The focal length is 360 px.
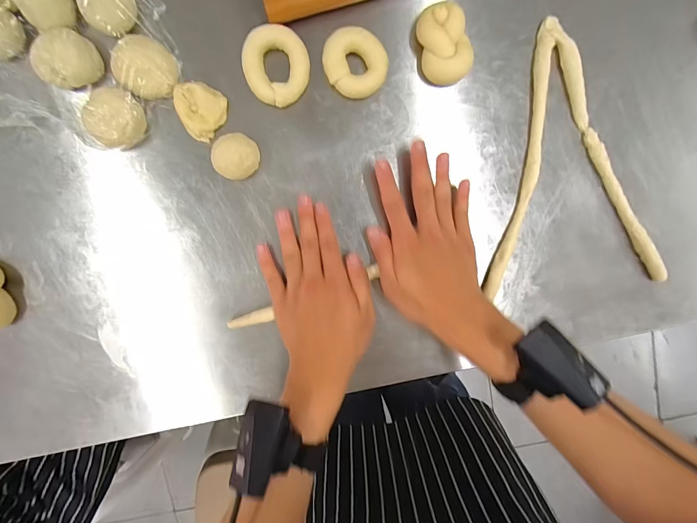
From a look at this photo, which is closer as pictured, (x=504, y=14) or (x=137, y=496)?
(x=504, y=14)

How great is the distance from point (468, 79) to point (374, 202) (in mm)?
173

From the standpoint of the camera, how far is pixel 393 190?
361 millimetres

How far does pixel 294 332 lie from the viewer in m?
0.348

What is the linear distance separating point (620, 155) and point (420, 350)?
0.319 metres

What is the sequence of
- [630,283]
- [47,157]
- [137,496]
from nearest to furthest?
[47,157] < [630,283] < [137,496]

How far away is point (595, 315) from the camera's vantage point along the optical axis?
420 millimetres

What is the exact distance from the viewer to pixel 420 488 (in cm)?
57.1

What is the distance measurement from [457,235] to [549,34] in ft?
0.756

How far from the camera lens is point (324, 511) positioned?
1.881 feet

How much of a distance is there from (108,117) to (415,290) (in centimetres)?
33.8

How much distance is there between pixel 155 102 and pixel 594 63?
46.6 cm

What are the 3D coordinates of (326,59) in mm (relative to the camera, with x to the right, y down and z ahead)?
(-22, -201, 354)

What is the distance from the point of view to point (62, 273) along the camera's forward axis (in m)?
0.375

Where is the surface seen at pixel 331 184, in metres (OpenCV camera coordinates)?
(-0.018, -0.082, 0.382)

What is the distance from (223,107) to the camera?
0.360 metres

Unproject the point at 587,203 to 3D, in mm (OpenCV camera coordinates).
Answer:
(272, -67, 406)

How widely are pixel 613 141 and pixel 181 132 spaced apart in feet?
1.540

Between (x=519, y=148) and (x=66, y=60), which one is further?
(x=519, y=148)

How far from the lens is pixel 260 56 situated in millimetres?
351

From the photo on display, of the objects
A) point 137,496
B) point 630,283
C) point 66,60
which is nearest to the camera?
point 66,60

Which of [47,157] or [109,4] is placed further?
[47,157]

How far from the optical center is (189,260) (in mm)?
434
